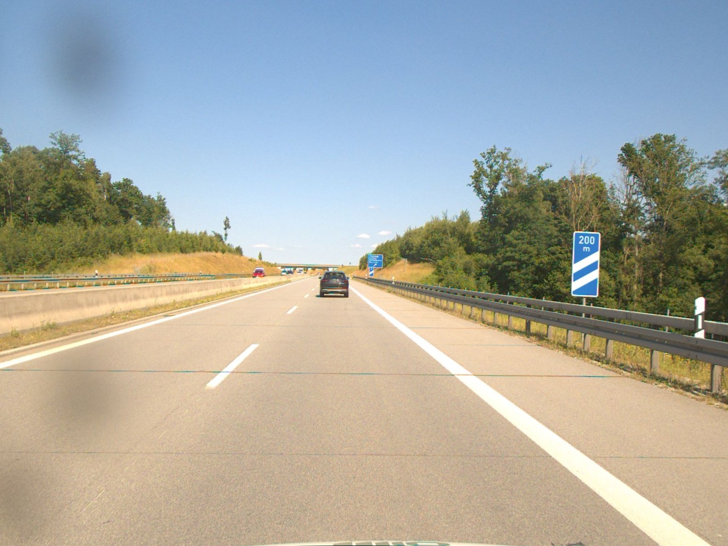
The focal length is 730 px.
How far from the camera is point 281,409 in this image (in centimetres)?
827

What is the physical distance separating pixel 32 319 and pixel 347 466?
1349 centimetres

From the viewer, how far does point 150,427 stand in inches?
287

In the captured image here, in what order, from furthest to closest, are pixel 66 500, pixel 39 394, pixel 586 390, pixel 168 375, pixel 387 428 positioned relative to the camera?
1. pixel 168 375
2. pixel 586 390
3. pixel 39 394
4. pixel 387 428
5. pixel 66 500

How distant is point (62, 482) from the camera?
525 cm

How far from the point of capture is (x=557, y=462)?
20.1 feet

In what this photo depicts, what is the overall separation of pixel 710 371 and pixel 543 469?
7.83m

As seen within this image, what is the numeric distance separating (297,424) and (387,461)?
5.23 ft

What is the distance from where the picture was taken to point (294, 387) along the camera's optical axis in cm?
986

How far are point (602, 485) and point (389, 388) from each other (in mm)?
4536

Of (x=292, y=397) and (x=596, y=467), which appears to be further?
(x=292, y=397)

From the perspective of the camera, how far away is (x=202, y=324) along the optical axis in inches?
830

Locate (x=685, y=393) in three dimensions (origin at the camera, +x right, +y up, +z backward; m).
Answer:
(4.26, -1.53, -9.83)

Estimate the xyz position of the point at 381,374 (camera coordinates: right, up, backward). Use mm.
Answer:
(277, -1480, -11284)

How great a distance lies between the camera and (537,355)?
560 inches

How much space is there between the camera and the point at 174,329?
1892cm

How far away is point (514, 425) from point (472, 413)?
0.68m

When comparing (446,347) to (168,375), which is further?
(446,347)

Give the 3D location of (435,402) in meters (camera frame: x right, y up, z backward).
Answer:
(0.85, -1.47, -8.77)

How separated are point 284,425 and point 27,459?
2.41m

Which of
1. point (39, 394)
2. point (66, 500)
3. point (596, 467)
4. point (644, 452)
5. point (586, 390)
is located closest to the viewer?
point (66, 500)

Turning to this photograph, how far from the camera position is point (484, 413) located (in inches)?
322

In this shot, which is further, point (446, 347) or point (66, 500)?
point (446, 347)
